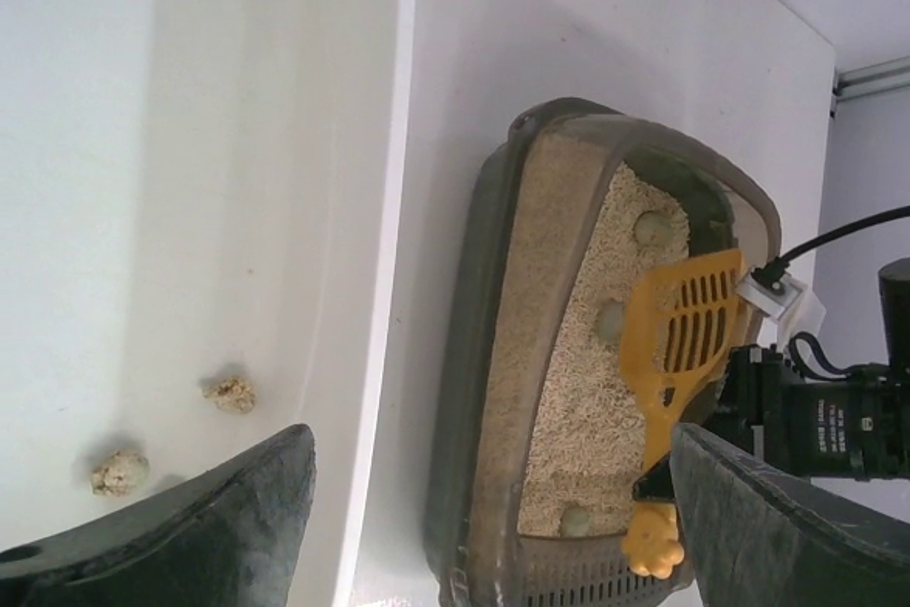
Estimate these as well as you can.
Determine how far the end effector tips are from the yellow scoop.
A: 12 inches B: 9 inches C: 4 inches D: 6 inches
A
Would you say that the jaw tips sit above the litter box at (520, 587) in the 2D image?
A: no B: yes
B
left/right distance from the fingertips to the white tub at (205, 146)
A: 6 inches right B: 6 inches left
B
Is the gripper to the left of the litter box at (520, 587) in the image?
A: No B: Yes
B
